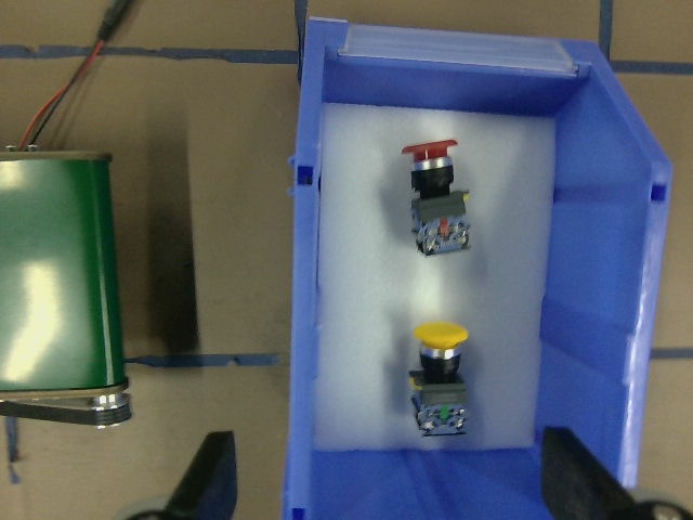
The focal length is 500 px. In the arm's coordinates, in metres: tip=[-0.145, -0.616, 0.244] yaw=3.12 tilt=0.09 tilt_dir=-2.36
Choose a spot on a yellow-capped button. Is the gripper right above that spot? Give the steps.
Yellow-capped button: pixel (441, 374)
Where the gripper would land: (347, 323)
Offset right in the picture ≈ 0.065 m
Offset up in the picture ≈ -0.035 m
Picture right, in the arm's axes = (cos(yaw), sin(yaw)) = (cos(3.12), sin(3.12)) = (-1.000, 0.022)
Picture up, in the arm's axes = (-sin(yaw), cos(yaw)) = (-0.022, -1.000)
Move = offset right × picture right + offset up × picture up = 0.065 × (-1.000, 0.022) + (-0.035) × (-0.022, -1.000) = (-0.064, 0.036) m
Goal = tip + move = (-0.145, -0.616) + (-0.064, 0.036) = (-0.209, -0.580) m
Length of the move = √((-0.064)² + 0.036²) = 0.073 m
Lined up (within 0.02 m)? 0.073 ≥ 0.02, so no
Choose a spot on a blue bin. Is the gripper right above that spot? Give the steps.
Blue bin: pixel (309, 326)
Where the gripper would land: (347, 323)
Offset right in the picture ≈ -0.026 m
Offset up in the picture ≈ 0.017 m
Picture right, in the arm's axes = (cos(yaw), sin(yaw)) = (cos(3.12), sin(3.12)) = (-1.000, 0.022)
Picture up, in the arm's axes = (-sin(yaw), cos(yaw)) = (-0.022, -1.000)
Move = offset right × picture right + offset up × picture up = -0.026 × (-1.000, 0.022) + 0.017 × (-0.022, -1.000) = (0.026, -0.018) m
Goal = tip + move = (-0.145, -0.616) + (0.026, -0.018) = (-0.119, -0.634) m
Length of the move = √(0.026² + (-0.018)²) = 0.032 m
Lined up (within 0.02 m)? 0.032 ≥ 0.02, so no
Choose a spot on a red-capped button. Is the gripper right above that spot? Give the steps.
Red-capped button: pixel (435, 195)
Where the gripper would land: (347, 323)
Offset right in the picture ≈ 0.061 m
Offset up in the picture ≈ 0.091 m
Picture right, in the arm's axes = (cos(yaw), sin(yaw)) = (cos(3.12), sin(3.12)) = (-1.000, 0.022)
Picture up, in the arm's axes = (-sin(yaw), cos(yaw)) = (-0.022, -1.000)
Move = offset right × picture right + offset up × picture up = 0.061 × (-1.000, 0.022) + 0.091 × (-0.022, -1.000) = (-0.063, -0.090) m
Goal = tip + move = (-0.145, -0.616) + (-0.063, -0.090) = (-0.208, -0.706) m
Length of the move = √((-0.063)² + (-0.090)²) = 0.110 m
Lined up (within 0.02 m)? 0.110 ≥ 0.02, so no
